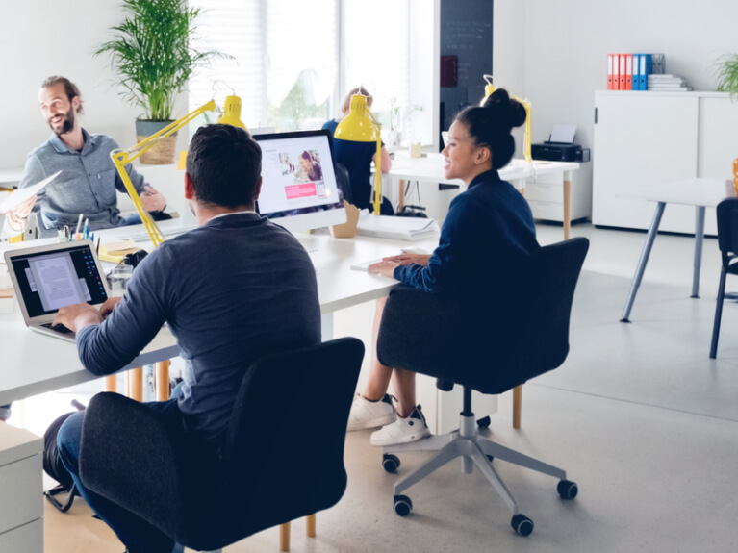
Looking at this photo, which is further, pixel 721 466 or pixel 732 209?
pixel 732 209

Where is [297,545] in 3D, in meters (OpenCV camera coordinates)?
(-0.19, 0.71, 3.19)

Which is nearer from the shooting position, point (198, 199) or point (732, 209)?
point (198, 199)

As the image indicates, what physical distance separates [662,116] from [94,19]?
172 inches

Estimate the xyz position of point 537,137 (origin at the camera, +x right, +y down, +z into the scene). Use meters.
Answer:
(1.34, -1.12, 9.88)

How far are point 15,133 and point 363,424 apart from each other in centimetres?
289

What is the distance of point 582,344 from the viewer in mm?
5577

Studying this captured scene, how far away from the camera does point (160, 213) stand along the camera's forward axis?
4.62 meters

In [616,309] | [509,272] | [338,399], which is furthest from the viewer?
[616,309]

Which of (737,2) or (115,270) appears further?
(737,2)

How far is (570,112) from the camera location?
9713mm

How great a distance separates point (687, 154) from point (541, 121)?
4.73ft

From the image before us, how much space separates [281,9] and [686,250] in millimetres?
3161

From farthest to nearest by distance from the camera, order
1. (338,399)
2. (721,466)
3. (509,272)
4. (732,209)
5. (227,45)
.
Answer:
(227,45) → (732,209) → (721,466) → (509,272) → (338,399)

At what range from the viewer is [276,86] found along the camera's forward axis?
8119 millimetres

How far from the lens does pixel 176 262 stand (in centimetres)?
223

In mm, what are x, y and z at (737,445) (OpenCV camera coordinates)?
(1228, 568, 4183)

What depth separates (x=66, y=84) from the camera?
4.63 meters

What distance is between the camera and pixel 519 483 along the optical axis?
376 centimetres

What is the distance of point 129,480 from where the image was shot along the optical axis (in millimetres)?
2306

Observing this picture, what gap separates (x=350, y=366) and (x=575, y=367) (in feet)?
9.83

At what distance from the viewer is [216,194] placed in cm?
232

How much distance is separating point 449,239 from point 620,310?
327 cm
